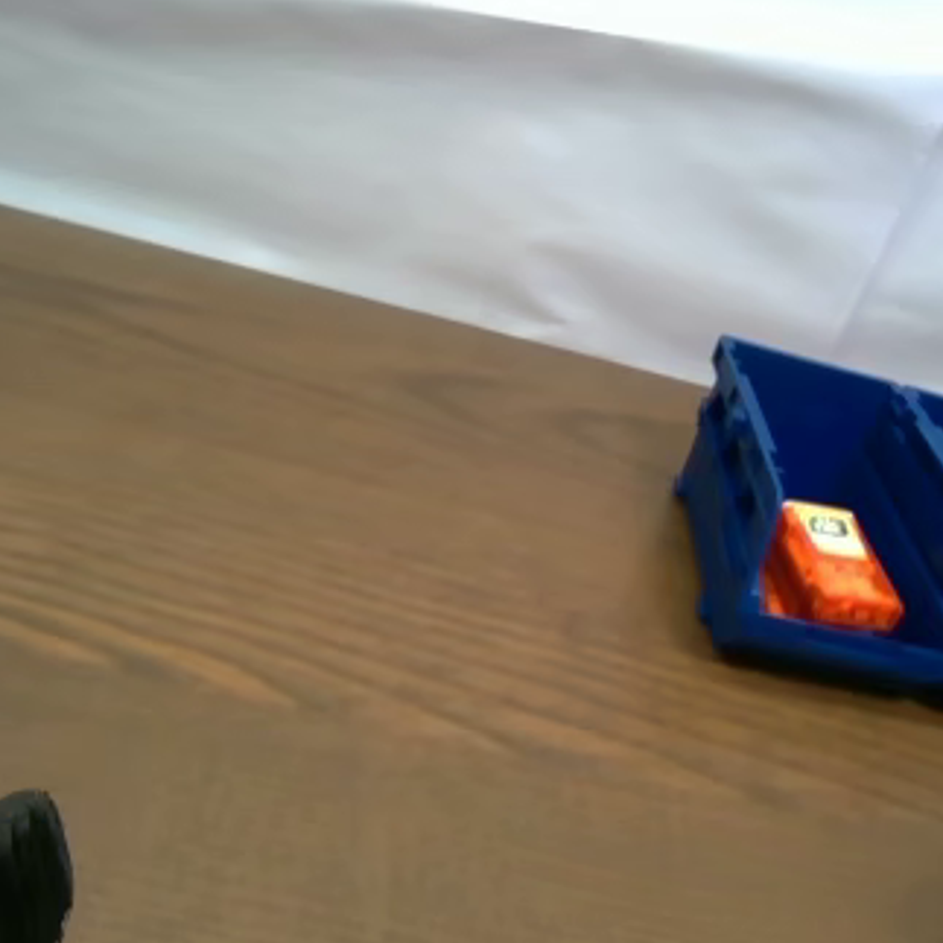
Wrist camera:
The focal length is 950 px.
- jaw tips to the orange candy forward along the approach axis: 26.8cm
